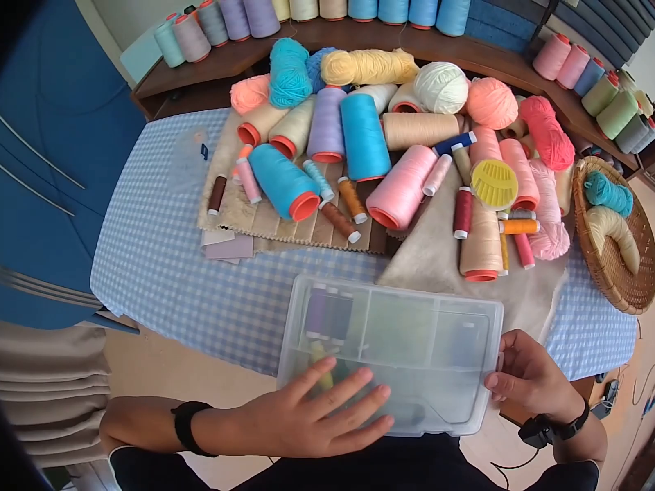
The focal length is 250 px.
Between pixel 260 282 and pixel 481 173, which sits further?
pixel 260 282

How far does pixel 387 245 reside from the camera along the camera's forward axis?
11.85 inches

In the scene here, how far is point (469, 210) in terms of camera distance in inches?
10.09

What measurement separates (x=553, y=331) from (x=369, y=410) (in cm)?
29.9

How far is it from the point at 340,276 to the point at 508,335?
0.717ft

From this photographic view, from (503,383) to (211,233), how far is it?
15.64 inches

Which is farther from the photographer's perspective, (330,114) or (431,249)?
(330,114)

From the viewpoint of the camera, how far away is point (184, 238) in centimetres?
35.0

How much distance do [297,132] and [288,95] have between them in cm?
5.7

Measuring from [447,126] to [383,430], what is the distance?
359 millimetres

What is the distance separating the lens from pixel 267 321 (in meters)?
0.304

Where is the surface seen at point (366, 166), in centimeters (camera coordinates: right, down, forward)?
(4.6, -9.5, 29.0)

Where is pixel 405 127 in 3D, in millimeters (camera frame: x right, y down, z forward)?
(98, -153, 288)

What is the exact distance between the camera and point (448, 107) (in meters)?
0.266

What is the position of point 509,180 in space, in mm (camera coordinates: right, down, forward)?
(215, -78, 237)

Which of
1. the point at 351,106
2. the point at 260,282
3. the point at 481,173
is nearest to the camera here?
the point at 481,173

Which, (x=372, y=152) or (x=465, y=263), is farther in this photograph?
(x=372, y=152)

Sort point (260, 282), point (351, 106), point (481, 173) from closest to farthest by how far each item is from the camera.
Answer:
1. point (481, 173)
2. point (351, 106)
3. point (260, 282)

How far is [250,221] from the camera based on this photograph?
314 millimetres

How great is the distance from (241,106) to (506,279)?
17.60 inches

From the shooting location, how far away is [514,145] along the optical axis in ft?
0.874

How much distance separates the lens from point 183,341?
0.309 meters

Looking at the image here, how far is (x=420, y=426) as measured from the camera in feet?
0.657
